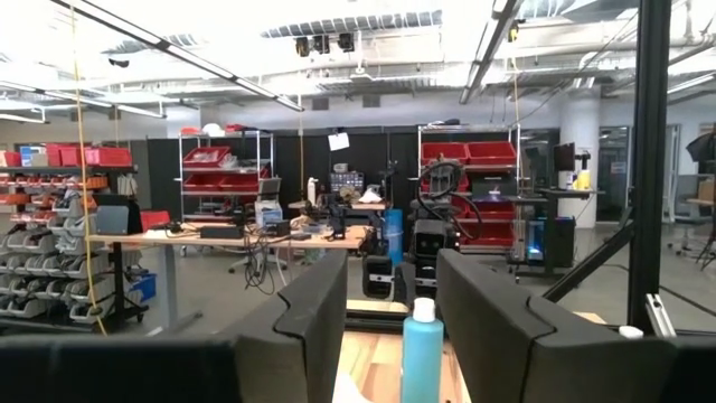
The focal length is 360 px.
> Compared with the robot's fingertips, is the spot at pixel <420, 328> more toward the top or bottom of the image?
Bottom.
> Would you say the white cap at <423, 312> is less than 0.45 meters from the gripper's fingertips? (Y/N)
Y.
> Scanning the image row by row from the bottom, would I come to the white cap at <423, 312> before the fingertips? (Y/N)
Y.
